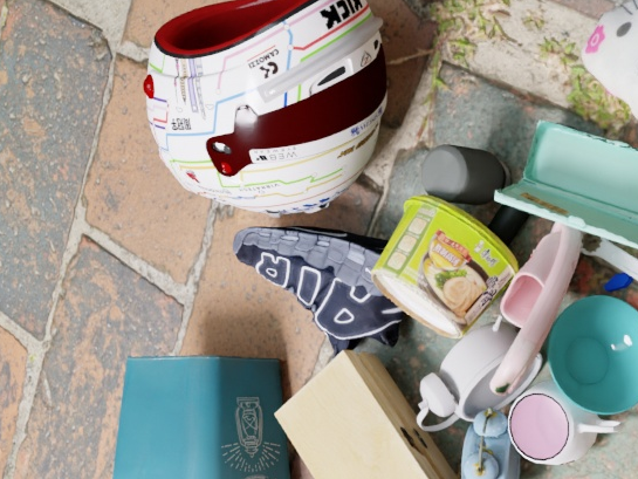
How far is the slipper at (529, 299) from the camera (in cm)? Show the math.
Edge pixels: (569, 226), (489, 387)
True size across the line of sight ≈ 18.0 cm
Size in pixels = sqrt((569 - 489)^2 + (387 - 226)^2) = 180 px
Focal length ≈ 1070 px
Depth = focal length * true size / size in pixels = 1070 * 18.0 / 180 = 107.0 cm
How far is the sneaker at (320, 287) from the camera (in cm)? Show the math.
Edge pixels: (232, 246), (385, 246)
True size across the line of sight ≈ 18.1 cm
Size in pixels = 385 - 232 = 153 px
Depth = focal length * true size / size in pixels = 1070 * 18.1 / 153 = 126.6 cm
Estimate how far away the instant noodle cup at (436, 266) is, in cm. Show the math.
Edge pixels: (405, 202), (512, 277)
True size across the line of sight ≈ 13.8 cm
Size in pixels = sqrt((512 - 405)^2 + (277 - 202)^2) = 131 px
Depth = focal length * true size / size in pixels = 1070 * 13.8 / 131 = 112.7 cm
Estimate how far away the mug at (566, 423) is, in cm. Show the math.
Edge pixels: (513, 404), (588, 450)
True size across the line of sight ≈ 9.3 cm
Size in pixels = sqrt((588 - 513)^2 + (450 - 404)^2) = 88 px
Depth = focal length * true size / size in pixels = 1070 * 9.3 / 88 = 113.1 cm
